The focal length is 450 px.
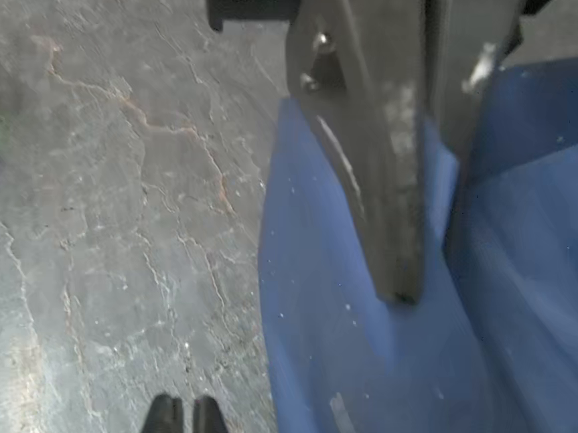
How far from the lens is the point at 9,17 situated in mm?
385

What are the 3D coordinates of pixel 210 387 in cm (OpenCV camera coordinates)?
(-4.7, 8.9, 26.4)

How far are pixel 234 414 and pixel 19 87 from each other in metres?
0.30

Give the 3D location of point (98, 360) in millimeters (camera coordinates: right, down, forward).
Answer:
(-114, 79, 259)

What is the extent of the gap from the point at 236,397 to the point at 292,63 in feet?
0.64

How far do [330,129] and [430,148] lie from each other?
0.02 metres

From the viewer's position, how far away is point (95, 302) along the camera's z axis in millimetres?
275

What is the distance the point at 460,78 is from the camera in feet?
0.35

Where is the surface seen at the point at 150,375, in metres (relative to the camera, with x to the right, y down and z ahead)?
(-0.082, 0.085, 0.261)

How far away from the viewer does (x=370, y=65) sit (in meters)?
0.10

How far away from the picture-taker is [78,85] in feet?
1.16

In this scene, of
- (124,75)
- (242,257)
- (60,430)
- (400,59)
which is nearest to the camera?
(400,59)

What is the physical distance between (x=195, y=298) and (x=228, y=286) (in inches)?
0.87

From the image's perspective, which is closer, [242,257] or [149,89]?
[242,257]

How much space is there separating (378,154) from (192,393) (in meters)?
0.20

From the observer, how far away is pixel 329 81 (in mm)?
113

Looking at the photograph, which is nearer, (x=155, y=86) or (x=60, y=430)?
(x=60, y=430)

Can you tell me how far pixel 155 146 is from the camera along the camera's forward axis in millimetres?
336

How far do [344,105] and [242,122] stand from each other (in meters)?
0.26

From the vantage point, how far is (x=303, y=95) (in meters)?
0.12

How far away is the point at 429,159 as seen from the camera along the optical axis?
0.351 feet

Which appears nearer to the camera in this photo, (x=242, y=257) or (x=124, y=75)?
(x=242, y=257)

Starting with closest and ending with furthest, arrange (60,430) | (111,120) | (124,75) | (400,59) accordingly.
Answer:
1. (400,59)
2. (60,430)
3. (111,120)
4. (124,75)
